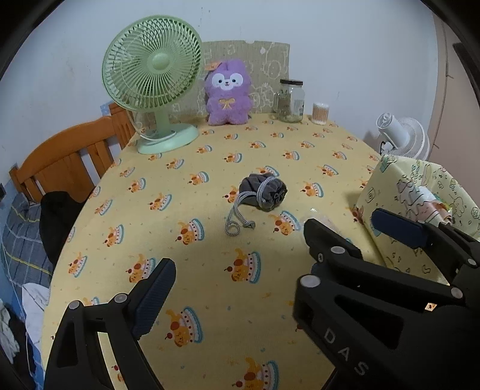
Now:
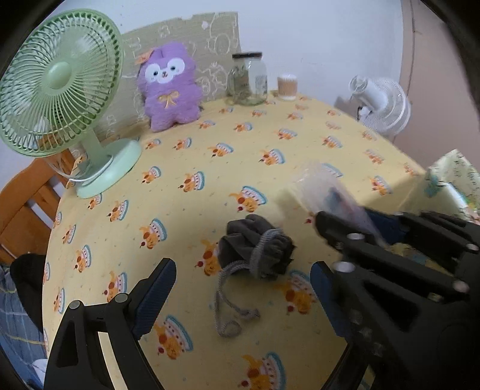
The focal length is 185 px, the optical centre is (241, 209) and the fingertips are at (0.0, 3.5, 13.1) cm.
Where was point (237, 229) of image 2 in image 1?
[255, 175]
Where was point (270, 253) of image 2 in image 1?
[270, 185]
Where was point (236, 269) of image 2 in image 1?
[247, 195]
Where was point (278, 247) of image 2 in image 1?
[275, 183]
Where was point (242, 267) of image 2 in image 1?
[251, 194]
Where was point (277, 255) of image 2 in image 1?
[274, 187]
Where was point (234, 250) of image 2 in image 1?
[250, 184]
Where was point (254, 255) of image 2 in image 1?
[260, 187]
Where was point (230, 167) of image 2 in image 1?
[261, 155]
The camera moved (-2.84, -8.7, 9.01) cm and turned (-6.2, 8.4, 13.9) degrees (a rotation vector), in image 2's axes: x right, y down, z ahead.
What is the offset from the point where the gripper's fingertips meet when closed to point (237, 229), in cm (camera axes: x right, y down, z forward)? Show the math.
Same point in image 1: (255, 175)
Lens distortion: small
Without the rotation = (255, 175) rotated by (6.2, -8.4, -13.9) degrees = (217, 155)
Disparity in y = 155 - 229 = -74 px
Pixels from centre = 155 - 209 = -54 px
Depth = (focal length * move down - pixels from centre * move ahead) / disparity = (185 * (-8.7) - (-54) * 9.01) / (-74) = (-1609.5 - (-486.54)) / (-74) = -1122.96 / (-74) = 15.2 cm
Right of the camera = (x - centre x) * depth / focal length = (237 - 241) * 15.2 / 185 = -0.3 cm
Down from the camera = (y - centre y) * depth / focal length = (229 - 209) * 15.2 / 185 = 1.6 cm
Offset = (right, down, depth) - fingertips = (-0.3, 1.6, 15.2) - (0.0, 3.5, 13.1) = (-0.3, -1.9, 2.1) cm
Between the fingers? no
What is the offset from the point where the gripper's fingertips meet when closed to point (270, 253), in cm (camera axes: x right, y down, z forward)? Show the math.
Same point in image 1: (270, 185)
Lens distortion: small
Without the rotation = (270, 185) rotated by (6.2, -8.4, -13.9) degrees = (234, 162)
Disparity in y = 162 - 253 = -91 px
Pixels from centre = 162 - 209 = -47 px
Depth = (focal length * move down - pixels from centre * move ahead) / disparity = (185 * (-8.7) - (-47) * 9.01) / (-91) = (-1609.5 - (-423.47)) / (-91) = -1186.03 / (-91) = 13.0 cm
Right of the camera = (x - centre x) * depth / focal length = (270 - 241) * 13.0 / 185 = 2.0 cm
Down from the camera = (y - centre y) * depth / focal length = (253 - 209) * 13.0 / 185 = 3.1 cm
Offset = (right, down, depth) - fingertips = (2.0, 3.1, 13.0) - (0.0, 3.5, 13.1) = (2.0, -0.4, -0.1) cm
Between the fingers? maybe
